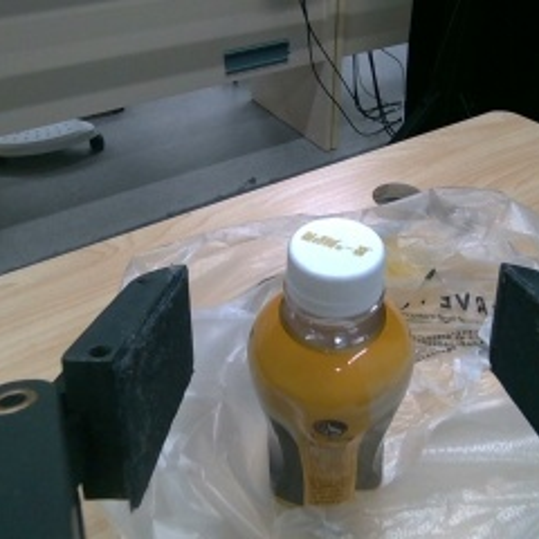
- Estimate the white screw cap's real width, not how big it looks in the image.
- 2.8cm
